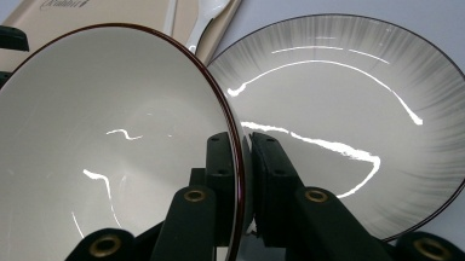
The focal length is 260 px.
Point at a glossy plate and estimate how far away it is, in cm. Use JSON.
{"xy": [338, 83], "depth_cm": 21.2}
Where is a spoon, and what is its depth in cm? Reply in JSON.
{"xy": [206, 15], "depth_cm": 27.9}
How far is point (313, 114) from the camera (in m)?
0.210
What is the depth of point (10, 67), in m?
0.363
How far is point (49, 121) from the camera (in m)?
0.169
